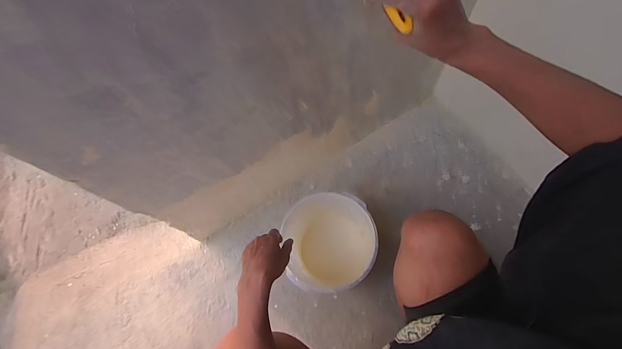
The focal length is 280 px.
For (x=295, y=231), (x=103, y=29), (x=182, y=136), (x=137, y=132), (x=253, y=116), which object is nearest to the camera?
(x=103, y=29)

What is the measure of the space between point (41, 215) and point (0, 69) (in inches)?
42.82

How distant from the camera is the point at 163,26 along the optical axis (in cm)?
32.0

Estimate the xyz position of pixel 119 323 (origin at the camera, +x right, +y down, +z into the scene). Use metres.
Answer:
(-0.562, 0.437, 0.824)

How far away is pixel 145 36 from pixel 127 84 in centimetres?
6.6

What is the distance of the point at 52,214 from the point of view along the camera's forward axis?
1040mm

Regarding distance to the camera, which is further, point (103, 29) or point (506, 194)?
point (506, 194)

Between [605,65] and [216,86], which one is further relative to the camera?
[605,65]

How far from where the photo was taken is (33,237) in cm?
102.8

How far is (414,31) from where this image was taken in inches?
12.37

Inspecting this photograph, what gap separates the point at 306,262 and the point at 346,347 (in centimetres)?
22.8

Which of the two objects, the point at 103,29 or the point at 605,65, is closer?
the point at 103,29

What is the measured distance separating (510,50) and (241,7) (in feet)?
1.047

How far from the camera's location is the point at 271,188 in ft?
2.827

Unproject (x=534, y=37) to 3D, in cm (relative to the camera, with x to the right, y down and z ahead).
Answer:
(48.2, -29.6, 60.5)

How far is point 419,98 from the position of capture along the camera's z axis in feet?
2.965

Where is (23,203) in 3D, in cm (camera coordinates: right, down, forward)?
(-112.4, 11.3, 110.0)

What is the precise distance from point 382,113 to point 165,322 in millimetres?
903

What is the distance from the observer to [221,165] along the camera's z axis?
1.954 ft

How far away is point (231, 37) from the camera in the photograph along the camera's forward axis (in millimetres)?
371

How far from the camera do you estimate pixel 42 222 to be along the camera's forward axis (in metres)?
1.037

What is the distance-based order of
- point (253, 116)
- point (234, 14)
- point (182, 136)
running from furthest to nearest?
point (253, 116) > point (182, 136) > point (234, 14)

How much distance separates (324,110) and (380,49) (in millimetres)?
175
